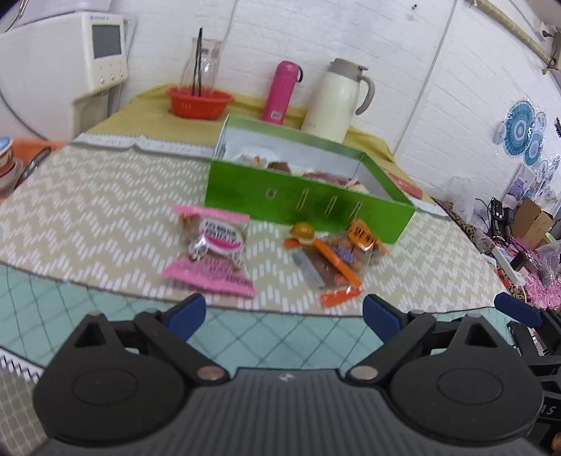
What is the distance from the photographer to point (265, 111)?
0.679 metres

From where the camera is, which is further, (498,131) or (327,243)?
(498,131)

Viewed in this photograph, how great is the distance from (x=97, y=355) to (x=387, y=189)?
432 mm

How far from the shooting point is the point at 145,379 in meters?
0.050

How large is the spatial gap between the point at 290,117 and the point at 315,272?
62.7 cm

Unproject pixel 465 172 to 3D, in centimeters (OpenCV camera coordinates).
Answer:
(81.0, -27.8, 97.7)

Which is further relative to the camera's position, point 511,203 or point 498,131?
point 511,203

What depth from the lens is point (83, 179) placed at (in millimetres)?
270

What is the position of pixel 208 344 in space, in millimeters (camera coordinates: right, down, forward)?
(-61, 83, 176)

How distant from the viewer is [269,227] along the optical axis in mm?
313

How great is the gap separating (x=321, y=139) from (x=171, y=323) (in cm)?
44.4

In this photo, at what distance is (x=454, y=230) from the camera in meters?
0.525

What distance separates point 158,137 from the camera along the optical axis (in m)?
0.429

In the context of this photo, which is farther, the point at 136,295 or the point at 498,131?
the point at 498,131

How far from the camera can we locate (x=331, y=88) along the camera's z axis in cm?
63.0

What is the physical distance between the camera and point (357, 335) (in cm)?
22.5

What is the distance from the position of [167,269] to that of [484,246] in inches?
38.44

